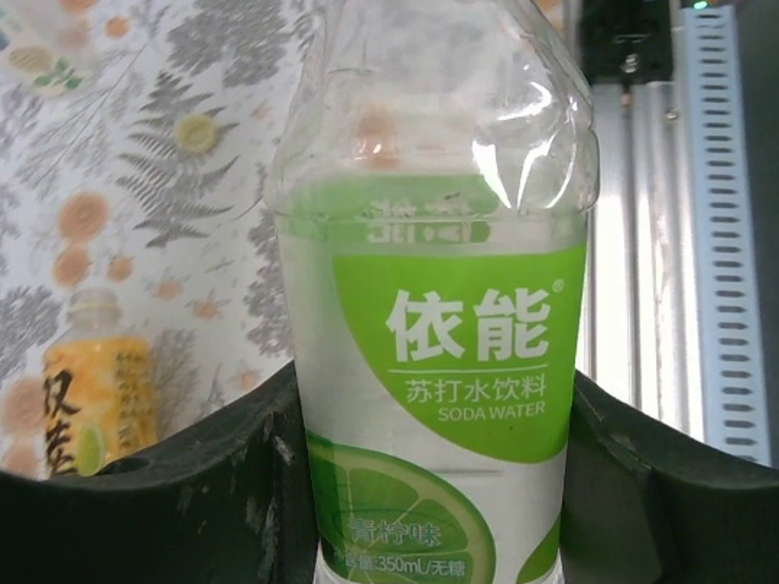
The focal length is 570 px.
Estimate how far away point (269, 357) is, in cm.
40.1
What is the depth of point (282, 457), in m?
0.094
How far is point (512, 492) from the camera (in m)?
0.102
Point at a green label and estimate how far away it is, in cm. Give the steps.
Pixel: (467, 337)
Edges: (367, 361), (575, 352)
Apparent span = √((575 − 367)² + (361 − 352)²) = 208 px
Physical span ≈ 3.5 cm
Distance from the camera = focal length × physical span ÷ apparent span = 570 × 3.5 ÷ 208 = 9.6 cm
